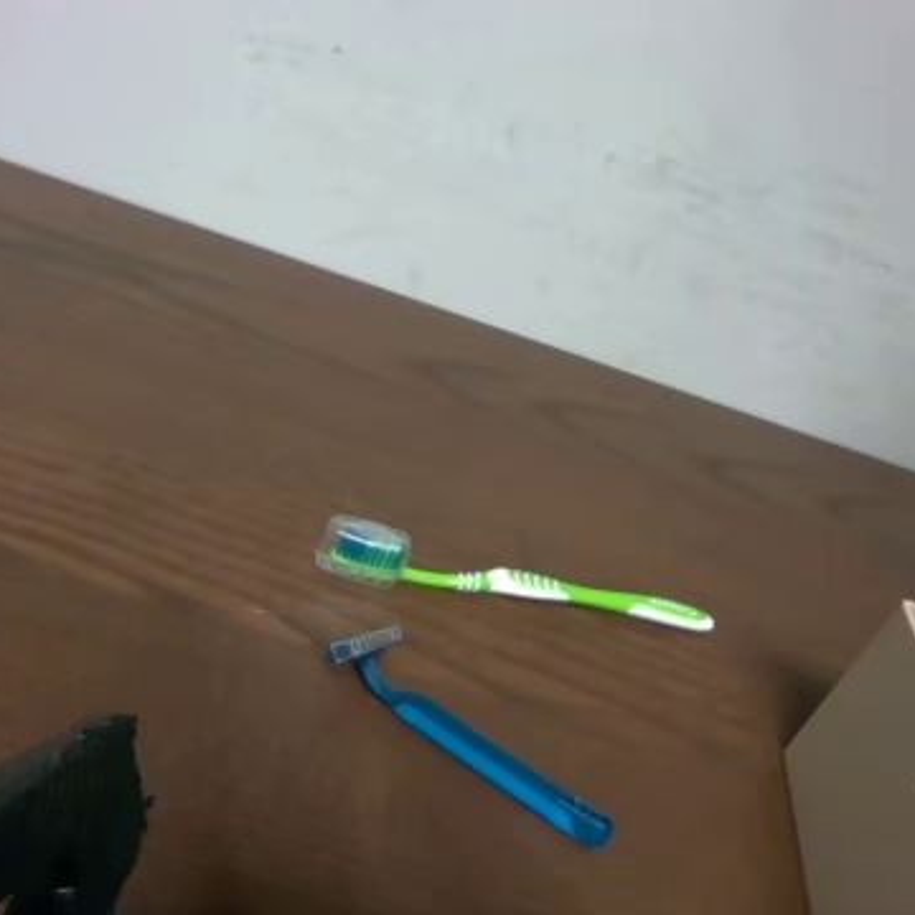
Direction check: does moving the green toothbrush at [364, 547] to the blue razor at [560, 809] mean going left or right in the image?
right
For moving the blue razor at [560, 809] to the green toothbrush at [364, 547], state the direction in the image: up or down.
up
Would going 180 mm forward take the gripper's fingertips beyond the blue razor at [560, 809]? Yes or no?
yes
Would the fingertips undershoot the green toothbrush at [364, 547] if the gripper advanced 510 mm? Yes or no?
no
